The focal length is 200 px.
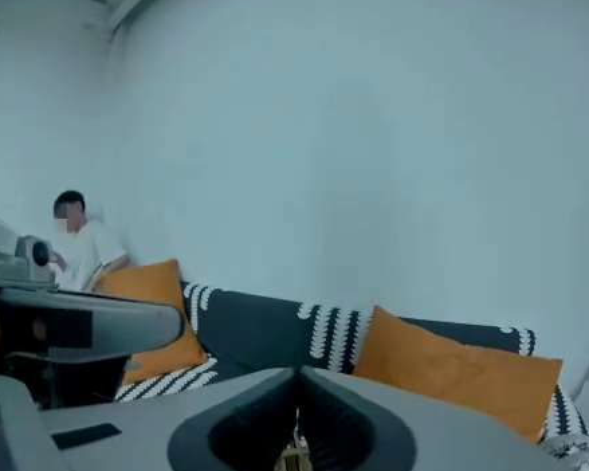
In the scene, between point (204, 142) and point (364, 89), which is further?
point (204, 142)

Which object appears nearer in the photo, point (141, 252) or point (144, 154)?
point (144, 154)

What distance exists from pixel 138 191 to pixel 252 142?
894 mm

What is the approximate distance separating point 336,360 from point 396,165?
0.650 metres

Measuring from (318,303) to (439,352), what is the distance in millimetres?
423

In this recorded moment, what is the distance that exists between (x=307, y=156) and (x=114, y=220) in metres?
1.600

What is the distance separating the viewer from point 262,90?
2.329 feet

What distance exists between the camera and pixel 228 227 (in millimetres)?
837

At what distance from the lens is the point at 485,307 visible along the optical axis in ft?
1.561

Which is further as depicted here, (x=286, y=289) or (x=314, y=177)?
(x=286, y=289)

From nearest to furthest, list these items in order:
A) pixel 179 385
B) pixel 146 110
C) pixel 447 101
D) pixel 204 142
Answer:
pixel 447 101 → pixel 179 385 → pixel 204 142 → pixel 146 110

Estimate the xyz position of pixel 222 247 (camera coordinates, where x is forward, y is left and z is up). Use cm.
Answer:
(86.4, 31.8, -4.8)

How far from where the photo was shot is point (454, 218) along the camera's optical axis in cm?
51.1

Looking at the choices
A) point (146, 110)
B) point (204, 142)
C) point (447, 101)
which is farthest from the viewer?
point (146, 110)

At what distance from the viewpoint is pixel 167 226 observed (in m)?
1.016

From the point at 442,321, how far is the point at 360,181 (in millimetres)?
525

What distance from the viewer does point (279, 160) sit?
28.13 inches

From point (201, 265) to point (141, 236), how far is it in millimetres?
601

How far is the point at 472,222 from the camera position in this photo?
1.602 ft

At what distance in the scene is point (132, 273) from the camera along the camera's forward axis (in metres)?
0.812

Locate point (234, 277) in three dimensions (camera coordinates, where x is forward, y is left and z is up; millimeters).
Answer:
(853, 265, -178)

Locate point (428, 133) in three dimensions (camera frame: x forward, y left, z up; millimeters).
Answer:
(518, -389, 313)

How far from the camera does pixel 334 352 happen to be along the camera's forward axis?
59.6 centimetres
